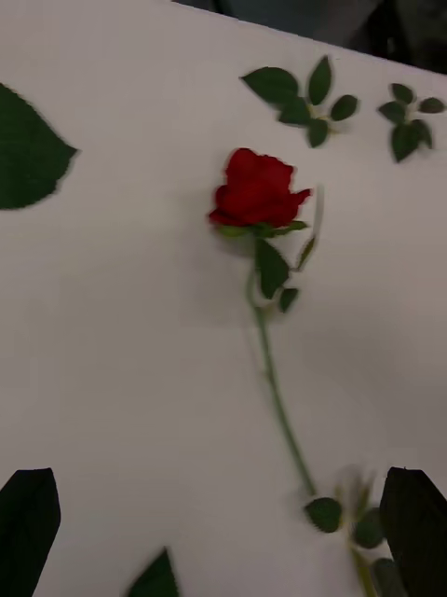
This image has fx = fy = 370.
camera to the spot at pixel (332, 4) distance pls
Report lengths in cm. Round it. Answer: 202 cm
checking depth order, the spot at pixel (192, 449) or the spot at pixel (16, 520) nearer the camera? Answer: the spot at pixel (16, 520)
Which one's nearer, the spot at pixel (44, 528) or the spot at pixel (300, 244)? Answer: the spot at pixel (44, 528)
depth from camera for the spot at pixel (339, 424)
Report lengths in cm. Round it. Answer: 36 cm
